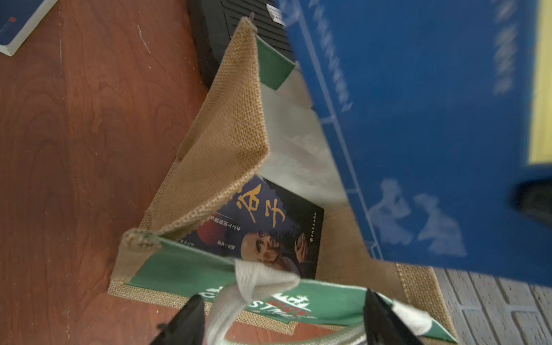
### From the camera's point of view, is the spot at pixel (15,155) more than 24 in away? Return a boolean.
false

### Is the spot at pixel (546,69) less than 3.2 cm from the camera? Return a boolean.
false

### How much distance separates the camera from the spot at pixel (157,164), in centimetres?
33.5 cm from the camera.

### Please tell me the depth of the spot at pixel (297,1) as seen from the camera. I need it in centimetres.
I'd estimate 9.3 cm.

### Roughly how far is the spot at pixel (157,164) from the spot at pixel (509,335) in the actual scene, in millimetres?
Around 706 mm.

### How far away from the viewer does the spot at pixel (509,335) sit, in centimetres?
It's roughly 44.2 cm from the lens.

